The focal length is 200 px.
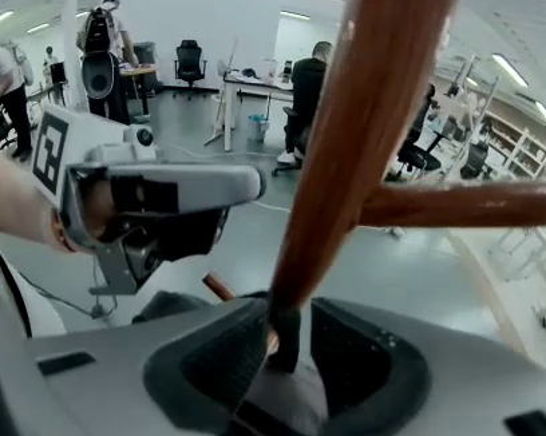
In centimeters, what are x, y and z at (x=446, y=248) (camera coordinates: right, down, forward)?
(172.8, 33.7, 164.2)

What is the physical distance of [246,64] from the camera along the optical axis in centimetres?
366.0

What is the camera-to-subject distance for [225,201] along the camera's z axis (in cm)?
12.2

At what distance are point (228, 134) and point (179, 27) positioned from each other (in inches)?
132.38

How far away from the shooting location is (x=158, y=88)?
3602 millimetres

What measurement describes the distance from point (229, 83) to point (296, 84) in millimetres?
731

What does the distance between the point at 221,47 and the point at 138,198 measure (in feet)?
16.16

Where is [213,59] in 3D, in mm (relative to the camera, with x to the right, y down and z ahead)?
(-1325, -3365, 3526)

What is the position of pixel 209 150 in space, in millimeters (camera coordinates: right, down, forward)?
(-762, -793, 2272)

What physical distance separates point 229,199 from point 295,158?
2.06m

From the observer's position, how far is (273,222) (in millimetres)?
1572

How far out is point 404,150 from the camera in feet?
5.65

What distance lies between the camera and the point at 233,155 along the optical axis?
88.80 inches

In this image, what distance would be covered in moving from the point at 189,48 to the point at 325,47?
137.91 inches

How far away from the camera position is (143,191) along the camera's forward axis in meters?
0.12

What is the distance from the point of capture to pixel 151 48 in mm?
2822

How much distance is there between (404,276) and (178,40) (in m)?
5.41

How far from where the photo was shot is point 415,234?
67.04 inches
